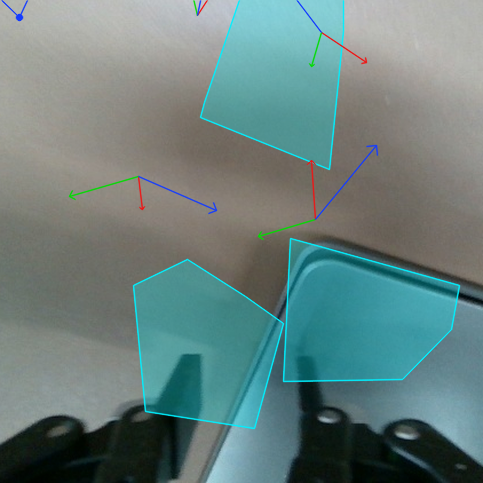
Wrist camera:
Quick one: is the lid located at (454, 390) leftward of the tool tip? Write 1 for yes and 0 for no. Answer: 0
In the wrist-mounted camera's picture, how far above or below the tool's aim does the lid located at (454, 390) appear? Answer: down 1.2 cm
